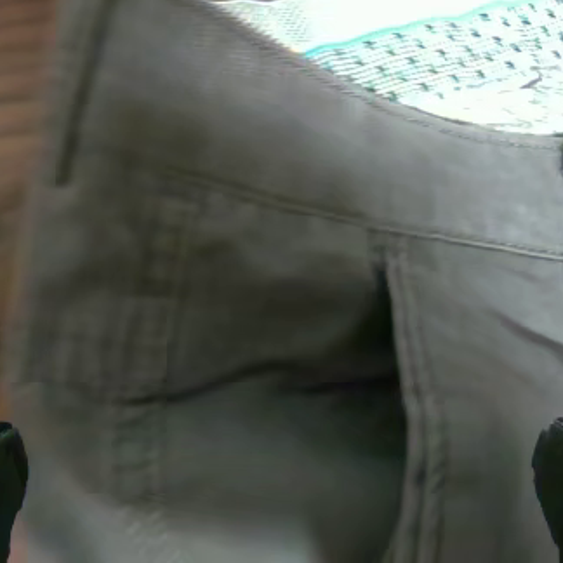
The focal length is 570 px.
Is the grey cloth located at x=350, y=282 within 5 cm of the gripper's line of approach? (yes/no) Yes.
How far does the arm still need to advance before the fingertips are even with the grey cloth? Use cm. Just the number. 6.9
